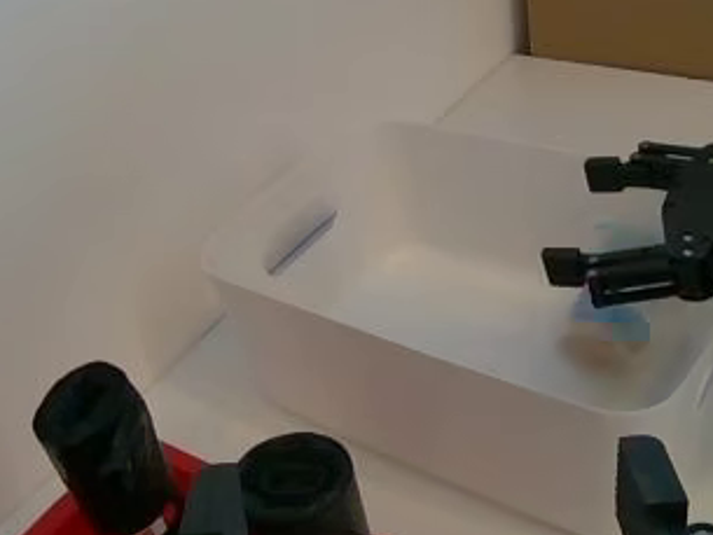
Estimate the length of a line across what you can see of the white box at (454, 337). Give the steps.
True span ≈ 21.4 cm
Endpoints: (404, 460), (534, 147)
Span in pixels = sqrt((534 - 404)^2 + (460 - 147)^2) = 339 px
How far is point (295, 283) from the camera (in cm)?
63.7
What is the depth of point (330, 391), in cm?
53.9
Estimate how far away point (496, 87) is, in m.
0.926
